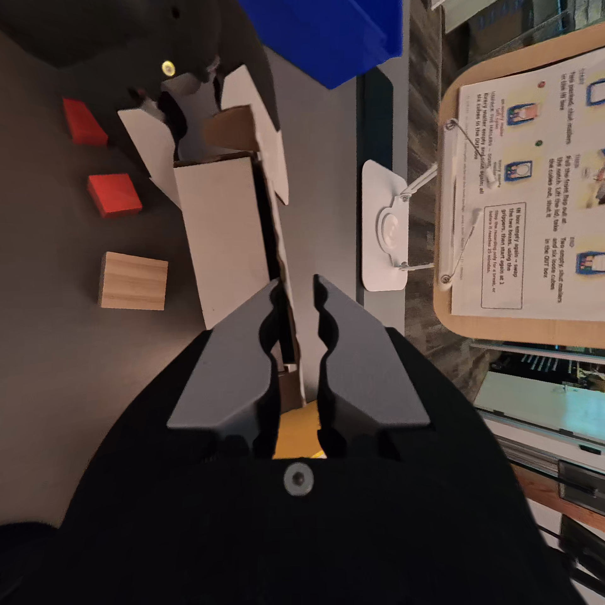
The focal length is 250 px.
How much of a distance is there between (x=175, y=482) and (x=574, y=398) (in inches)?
196.45

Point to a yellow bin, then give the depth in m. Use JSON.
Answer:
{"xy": [296, 429], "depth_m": 0.285}

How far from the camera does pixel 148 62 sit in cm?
13.2

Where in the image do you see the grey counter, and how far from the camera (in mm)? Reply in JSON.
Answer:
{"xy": [82, 376], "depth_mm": 196}

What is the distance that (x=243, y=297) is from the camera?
17.3cm

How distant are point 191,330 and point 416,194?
2.40 meters

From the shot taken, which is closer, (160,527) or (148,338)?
(160,527)

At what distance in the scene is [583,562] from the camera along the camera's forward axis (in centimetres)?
174.6

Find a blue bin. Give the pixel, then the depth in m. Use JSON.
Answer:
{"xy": [330, 36], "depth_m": 0.275}

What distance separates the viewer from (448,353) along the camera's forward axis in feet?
9.44

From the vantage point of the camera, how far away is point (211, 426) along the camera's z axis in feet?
0.21

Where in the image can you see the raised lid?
(285, 278)

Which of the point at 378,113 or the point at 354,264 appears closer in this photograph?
the point at 354,264

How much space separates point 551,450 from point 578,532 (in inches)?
59.23

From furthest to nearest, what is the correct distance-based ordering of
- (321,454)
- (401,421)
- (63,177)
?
(321,454), (63,177), (401,421)

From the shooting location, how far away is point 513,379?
12.680 ft

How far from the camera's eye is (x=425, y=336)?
7.936 feet

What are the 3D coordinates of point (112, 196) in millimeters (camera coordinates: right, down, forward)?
(-138, -77, 184)

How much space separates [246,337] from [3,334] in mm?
193

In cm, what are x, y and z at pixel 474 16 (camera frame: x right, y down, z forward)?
(171.8, -285.6, 253.2)

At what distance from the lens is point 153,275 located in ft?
0.63
